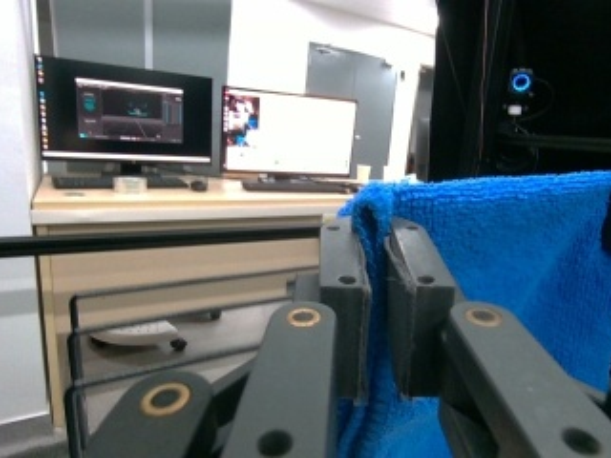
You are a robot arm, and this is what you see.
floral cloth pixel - No floral cloth in view.
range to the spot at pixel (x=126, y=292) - 4.4 ft.
